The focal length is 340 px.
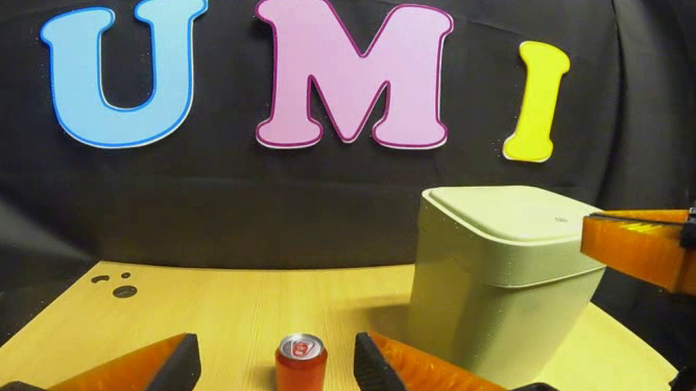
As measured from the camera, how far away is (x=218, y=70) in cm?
50.3

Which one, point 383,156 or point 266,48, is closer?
point 266,48

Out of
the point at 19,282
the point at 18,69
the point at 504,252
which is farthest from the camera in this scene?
the point at 19,282

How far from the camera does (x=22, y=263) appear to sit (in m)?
0.483

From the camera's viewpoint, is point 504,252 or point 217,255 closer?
point 504,252

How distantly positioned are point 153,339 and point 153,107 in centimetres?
45.7

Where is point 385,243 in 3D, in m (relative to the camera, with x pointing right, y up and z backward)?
(0.083, -0.116, -0.711)

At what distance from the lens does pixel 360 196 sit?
0.650m

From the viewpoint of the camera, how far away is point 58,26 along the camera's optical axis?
0.374m

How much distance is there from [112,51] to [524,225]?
66.9 cm

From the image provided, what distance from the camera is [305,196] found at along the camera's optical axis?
628mm

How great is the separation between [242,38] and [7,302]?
0.874m

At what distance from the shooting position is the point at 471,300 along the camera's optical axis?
270 millimetres

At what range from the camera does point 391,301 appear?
2.056ft

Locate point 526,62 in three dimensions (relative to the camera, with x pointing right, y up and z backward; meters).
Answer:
(0.403, 0.313, -0.595)

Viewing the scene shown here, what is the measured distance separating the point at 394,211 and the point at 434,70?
1.063ft

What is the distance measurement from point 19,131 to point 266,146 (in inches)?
20.99

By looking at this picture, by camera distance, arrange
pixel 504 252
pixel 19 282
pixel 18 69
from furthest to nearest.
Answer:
pixel 19 282
pixel 18 69
pixel 504 252

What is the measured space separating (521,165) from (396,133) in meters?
0.318

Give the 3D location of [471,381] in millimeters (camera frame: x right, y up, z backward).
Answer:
(51, -78, -102)

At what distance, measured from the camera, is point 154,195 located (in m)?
0.560

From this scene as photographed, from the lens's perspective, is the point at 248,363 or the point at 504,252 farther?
the point at 248,363

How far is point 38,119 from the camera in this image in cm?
42.4
